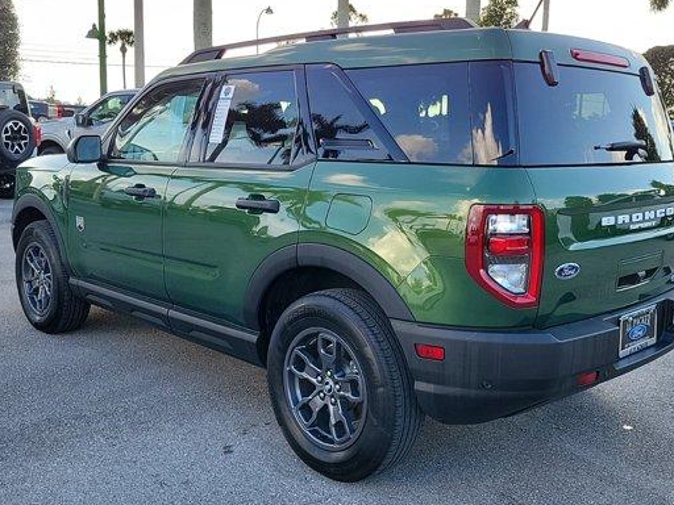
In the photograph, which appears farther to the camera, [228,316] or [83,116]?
[83,116]

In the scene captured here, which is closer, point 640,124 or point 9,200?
point 640,124

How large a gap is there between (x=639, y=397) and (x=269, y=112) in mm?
2613

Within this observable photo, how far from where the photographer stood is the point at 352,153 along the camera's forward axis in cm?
295

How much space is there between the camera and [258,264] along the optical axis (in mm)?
3225

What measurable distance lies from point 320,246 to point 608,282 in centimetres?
119

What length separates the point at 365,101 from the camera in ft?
9.73

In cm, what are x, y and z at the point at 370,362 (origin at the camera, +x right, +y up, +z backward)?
(13, -44, -279)

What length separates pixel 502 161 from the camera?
255 centimetres

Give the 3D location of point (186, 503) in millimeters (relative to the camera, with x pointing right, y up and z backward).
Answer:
(-604, -1006, -2854)

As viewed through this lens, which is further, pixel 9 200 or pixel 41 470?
pixel 9 200

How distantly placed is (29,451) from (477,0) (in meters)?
17.3

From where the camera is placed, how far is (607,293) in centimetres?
283

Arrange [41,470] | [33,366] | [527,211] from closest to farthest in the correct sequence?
[527,211], [41,470], [33,366]

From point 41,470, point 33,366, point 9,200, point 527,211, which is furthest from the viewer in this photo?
point 9,200

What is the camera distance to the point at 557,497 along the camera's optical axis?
2.91 metres

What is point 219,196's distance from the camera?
3420mm

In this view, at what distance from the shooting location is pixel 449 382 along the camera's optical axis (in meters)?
2.62

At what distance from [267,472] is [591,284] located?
5.24ft

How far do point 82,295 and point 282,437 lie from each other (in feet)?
6.09

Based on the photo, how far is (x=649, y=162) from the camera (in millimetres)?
3205

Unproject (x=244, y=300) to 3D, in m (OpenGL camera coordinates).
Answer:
(-0.44, -0.23, -3.35)

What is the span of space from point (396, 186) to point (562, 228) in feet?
2.12
